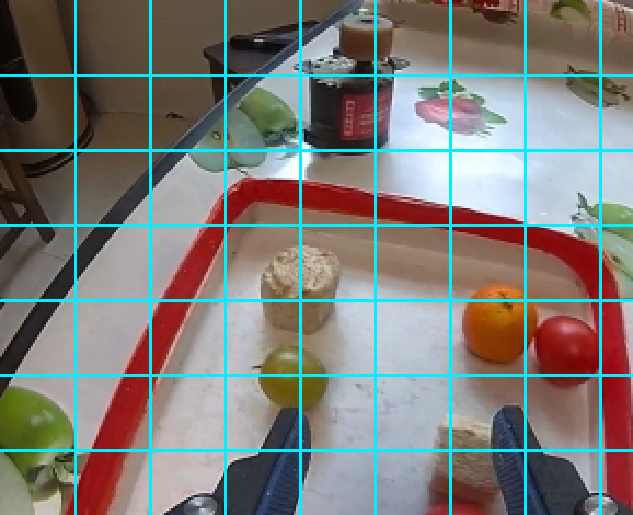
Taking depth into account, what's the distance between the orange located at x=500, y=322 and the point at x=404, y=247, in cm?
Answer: 7.7
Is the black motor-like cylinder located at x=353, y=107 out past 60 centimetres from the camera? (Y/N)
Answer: N
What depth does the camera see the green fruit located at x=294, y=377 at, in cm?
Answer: 17.7
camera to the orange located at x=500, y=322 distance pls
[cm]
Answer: 18.2
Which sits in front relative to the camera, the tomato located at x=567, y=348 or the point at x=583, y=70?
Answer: tomato located at x=567, y=348
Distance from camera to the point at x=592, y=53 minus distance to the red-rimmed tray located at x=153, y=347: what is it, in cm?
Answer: 25.1
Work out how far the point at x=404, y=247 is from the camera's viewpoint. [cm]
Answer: 24.5
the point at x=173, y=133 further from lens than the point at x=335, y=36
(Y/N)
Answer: Y
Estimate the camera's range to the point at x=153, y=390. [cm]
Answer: 18.4
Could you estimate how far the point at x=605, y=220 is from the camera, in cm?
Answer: 26.3
